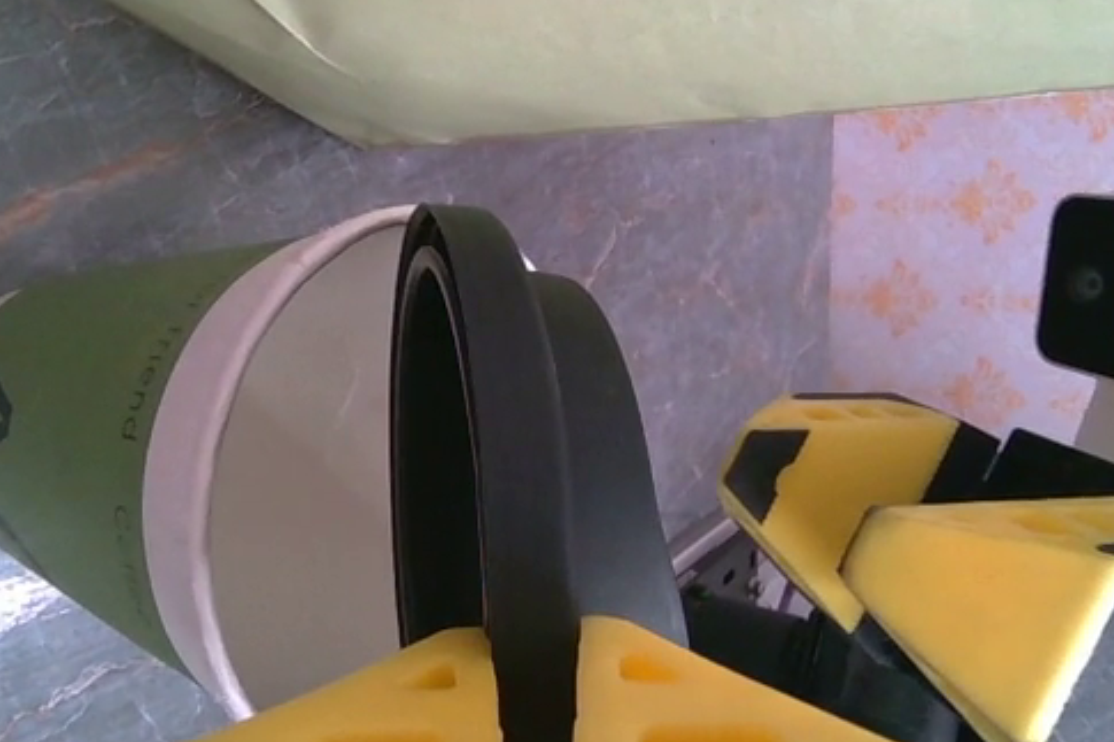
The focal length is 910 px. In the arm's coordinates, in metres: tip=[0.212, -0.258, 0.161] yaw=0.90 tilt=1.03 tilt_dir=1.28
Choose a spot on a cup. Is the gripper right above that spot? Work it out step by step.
Cup: at (161, 433)
Spot straight below the gripper: (99, 532)
Offset right in the picture: about -0.001 m
Offset up in the picture: about 0.019 m
Picture right, in the arm's axes = (cos(yaw), sin(yaw)) = (cos(0.90), sin(0.90)) = (0.622, 0.783)
Picture up, in the arm's axes = (-sin(yaw), cos(yaw)) = (-0.783, 0.622)
Move = offset right * picture right + offset up * picture up = -0.001 * (0.622, 0.783) + 0.019 * (-0.783, 0.622) = (-0.015, 0.011) m
Goal = tip + move = (0.212, -0.258) + (-0.015, 0.011) = (0.197, -0.247) m
Distance to move = sqrt((-0.015)^2 + 0.011^2) = 0.019 m
Lined up (within 0.02 m)? 0.019 < 0.02, so yes
